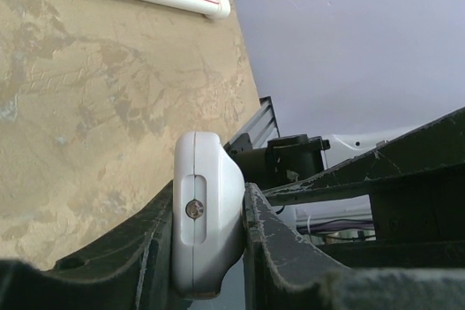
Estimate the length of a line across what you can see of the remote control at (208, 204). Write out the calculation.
Physical span ≈ 5.1 cm
Edges: (206, 296), (210, 132)
Apparent span = √((210 − 206)² + (296 − 132)²) = 164 px
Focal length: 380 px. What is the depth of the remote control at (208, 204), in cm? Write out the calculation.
Depth = focal length × physical span ÷ apparent span = 380 × 5.1 ÷ 164 = 11.8 cm
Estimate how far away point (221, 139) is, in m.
0.57
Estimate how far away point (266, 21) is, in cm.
77.6
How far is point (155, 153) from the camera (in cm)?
39.9
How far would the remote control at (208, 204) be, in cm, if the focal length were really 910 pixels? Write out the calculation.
Depth = focal length × physical span ÷ apparent span = 910 × 5.1 ÷ 164 = 28.3 cm
